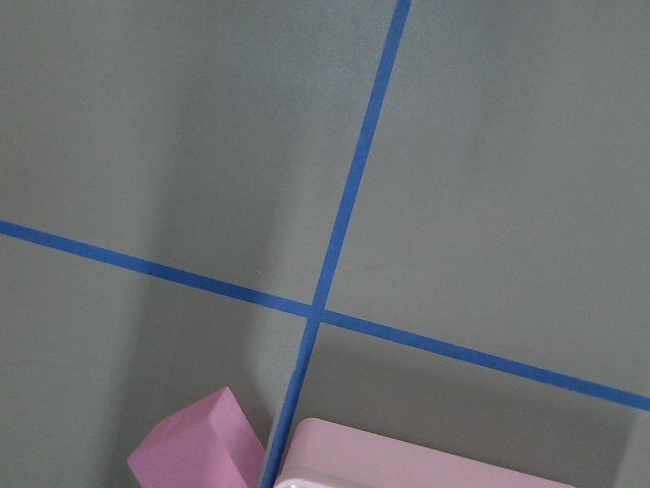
The depth at the spot at pixel [217, 250] is 35.0cm.
A straight line from the spot at pixel [194, 419] to the spot at pixel [348, 358] would be 11.7cm long.
A string stretched from the spot at pixel [25, 288] to the spot at pixel [11, 15] would measure 20.1cm.
The range from the camera to the spot at pixel [348, 358] is 35.5cm.
